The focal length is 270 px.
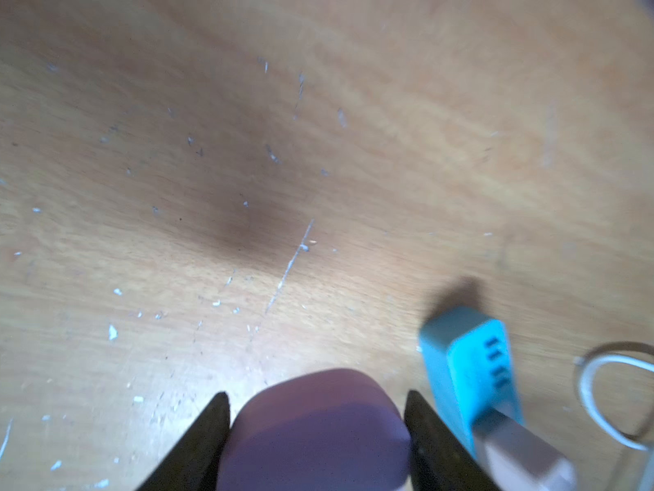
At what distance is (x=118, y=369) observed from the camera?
0.468ft

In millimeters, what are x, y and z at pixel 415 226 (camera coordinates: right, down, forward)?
(63, -13, 204)

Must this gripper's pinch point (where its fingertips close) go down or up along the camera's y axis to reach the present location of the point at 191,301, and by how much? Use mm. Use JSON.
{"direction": "up", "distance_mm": 21}

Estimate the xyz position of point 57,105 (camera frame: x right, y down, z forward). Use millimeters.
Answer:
(-132, -64, 127)

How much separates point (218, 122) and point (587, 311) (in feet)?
1.178

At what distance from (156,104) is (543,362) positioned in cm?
35.6

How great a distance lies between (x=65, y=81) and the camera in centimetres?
12.7

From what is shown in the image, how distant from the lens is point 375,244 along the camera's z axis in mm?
193

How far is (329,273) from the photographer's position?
0.183 meters

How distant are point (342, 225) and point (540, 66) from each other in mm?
210

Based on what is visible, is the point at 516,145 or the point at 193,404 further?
the point at 516,145

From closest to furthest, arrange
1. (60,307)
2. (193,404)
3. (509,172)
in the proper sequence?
1. (60,307)
2. (193,404)
3. (509,172)

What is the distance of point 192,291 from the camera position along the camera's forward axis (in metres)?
0.153

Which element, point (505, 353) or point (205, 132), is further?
point (505, 353)

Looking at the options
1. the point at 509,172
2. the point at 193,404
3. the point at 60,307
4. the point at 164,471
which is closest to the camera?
the point at 164,471

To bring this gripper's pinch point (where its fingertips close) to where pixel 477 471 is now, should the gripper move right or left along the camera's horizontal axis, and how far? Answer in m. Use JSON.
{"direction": "right", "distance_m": 0.040}

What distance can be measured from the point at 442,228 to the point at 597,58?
0.213 m

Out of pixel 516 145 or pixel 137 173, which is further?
pixel 516 145

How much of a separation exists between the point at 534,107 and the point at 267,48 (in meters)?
0.217

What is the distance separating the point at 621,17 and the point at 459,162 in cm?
21.8

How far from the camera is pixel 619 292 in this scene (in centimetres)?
29.5

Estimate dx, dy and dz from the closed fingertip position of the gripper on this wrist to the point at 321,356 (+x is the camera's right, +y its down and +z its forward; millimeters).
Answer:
(2, 19, 90)

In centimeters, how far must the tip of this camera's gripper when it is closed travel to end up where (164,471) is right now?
4.6

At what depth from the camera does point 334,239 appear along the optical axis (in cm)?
18.2

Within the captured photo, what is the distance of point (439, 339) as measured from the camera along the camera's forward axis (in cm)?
19.3

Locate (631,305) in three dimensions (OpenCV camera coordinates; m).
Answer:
(0.315, 0.058, 0.304)

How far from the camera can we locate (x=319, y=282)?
18.0 centimetres
